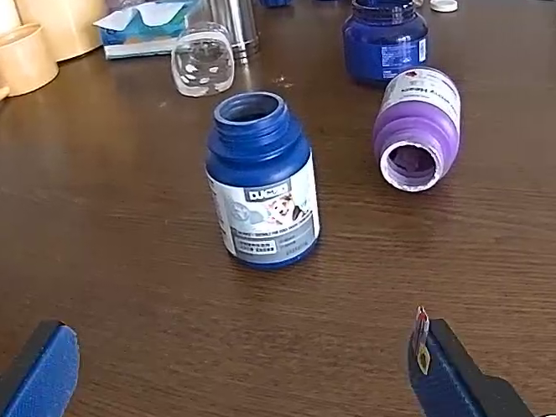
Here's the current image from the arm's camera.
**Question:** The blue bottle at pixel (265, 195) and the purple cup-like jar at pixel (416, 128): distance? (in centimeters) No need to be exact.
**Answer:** around 12 centimetres

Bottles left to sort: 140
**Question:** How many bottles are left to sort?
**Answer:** There are 140 bottles left to sort.

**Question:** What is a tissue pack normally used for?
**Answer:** Wiping and cleaning up.

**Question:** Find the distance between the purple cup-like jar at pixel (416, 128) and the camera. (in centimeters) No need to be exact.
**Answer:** around 32 centimetres

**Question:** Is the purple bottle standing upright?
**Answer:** No, it's on its side.

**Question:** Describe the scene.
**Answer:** Several plastic bottles sit on a dark brown wooden table, including an open blue one with a picture of an animal on its label and a purple one lying on its side. Behind them are a clear container, a shiny metal cylinder, a light blue packet and some yellowish-tan items. Blue gripper fingers show at the bottom corners.

